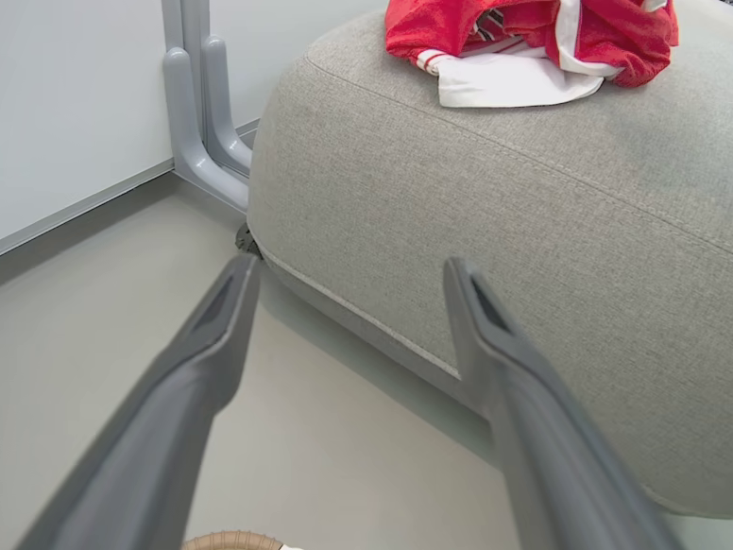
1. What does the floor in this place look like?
Smooth, plain and grey
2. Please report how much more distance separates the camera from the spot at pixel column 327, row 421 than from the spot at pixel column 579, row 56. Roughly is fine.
155 mm
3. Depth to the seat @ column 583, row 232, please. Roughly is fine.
333 mm
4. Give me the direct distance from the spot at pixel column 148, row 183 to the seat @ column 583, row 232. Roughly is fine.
642 mm
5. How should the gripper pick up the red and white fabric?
Pinch a raised fold and lift gently
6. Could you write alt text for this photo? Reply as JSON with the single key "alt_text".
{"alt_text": "Two grey gripper fingers point toward a grey upholstered seat with a red and white cloth item lying on top."}
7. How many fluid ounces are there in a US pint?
16 fluid ounces
